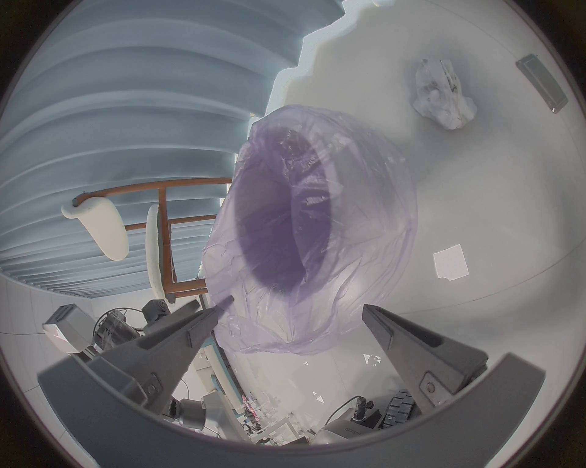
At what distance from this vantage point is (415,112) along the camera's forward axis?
195mm

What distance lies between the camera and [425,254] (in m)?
0.239

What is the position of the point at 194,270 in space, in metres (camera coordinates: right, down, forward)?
(-1.658, 0.621, 2.430)

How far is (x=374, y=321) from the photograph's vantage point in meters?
0.077

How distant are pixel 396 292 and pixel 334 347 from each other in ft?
1.009

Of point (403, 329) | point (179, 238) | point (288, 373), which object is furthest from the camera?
point (179, 238)

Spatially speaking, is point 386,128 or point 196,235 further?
point 196,235

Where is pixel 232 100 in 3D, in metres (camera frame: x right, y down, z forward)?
(-0.192, -0.437, 0.400)

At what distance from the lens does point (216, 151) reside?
649mm

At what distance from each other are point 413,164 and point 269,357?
3.995ft

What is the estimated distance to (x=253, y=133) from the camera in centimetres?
16.5

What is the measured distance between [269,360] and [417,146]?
1308 mm

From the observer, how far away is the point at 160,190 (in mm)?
470

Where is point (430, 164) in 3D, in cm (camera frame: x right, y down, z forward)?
(24.8, -12.5, 20.9)

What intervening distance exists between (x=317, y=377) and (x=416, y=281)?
24.12 inches

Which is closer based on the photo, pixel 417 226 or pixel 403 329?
pixel 403 329

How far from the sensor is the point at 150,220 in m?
0.400

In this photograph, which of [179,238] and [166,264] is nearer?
[166,264]

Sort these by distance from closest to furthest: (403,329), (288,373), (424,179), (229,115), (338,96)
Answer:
(403,329) < (424,179) < (338,96) < (229,115) < (288,373)

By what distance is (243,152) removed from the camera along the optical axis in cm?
20.5

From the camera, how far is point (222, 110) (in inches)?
18.39

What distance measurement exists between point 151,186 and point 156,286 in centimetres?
36.9

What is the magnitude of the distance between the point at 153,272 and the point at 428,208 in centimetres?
66.0
